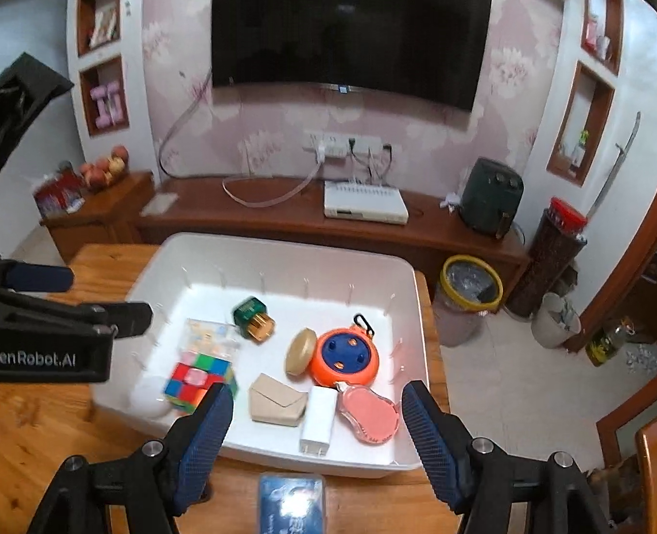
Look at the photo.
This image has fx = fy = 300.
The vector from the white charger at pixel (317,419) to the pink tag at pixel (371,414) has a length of 5.7 cm.
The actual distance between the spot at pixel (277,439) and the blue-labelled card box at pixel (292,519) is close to 9.1 cm.
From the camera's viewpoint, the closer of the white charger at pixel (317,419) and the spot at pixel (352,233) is the white charger at pixel (317,419).
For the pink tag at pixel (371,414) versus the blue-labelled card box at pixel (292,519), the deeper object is the pink tag.
